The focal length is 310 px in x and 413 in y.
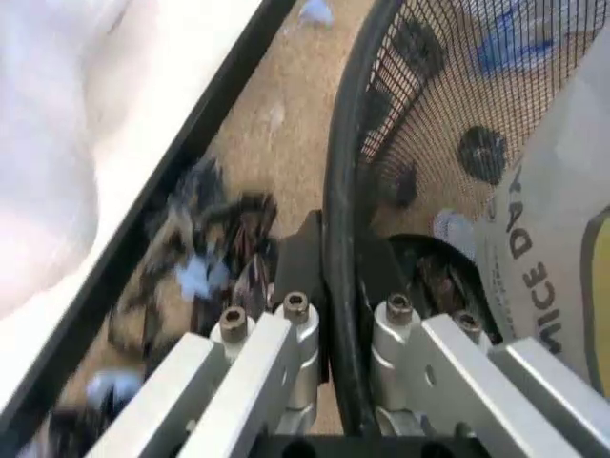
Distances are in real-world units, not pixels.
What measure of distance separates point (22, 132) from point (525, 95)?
1.634 feet

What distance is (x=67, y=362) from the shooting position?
0.325m

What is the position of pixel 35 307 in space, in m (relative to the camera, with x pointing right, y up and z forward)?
(-0.244, -0.051, 0.277)

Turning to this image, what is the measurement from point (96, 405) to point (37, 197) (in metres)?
0.263

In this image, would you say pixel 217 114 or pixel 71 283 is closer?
pixel 71 283

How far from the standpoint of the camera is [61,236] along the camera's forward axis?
0.136 m

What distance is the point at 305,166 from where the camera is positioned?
398 millimetres

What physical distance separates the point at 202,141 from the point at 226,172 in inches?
1.62

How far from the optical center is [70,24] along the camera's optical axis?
0.182 metres

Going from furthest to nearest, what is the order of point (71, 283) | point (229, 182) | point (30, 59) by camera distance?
point (229, 182) > point (71, 283) > point (30, 59)

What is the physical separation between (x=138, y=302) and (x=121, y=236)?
0.062 meters

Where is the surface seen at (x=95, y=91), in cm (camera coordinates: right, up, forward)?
(-17.3, 8.8, 25.4)

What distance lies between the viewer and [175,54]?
314 millimetres

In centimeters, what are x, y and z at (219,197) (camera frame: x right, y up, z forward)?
(-10.4, 3.3, 38.2)

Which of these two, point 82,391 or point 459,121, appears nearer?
point 82,391

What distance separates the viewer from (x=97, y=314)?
33.6cm

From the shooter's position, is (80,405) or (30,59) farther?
(80,405)

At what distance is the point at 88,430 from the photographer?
31.4 cm

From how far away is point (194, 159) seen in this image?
1.275 ft

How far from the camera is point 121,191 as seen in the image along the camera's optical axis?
0.315 metres

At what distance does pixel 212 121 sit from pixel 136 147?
0.106 meters

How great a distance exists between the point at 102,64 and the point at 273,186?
198 mm

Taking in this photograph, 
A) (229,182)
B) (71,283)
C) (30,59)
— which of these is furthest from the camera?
(229,182)
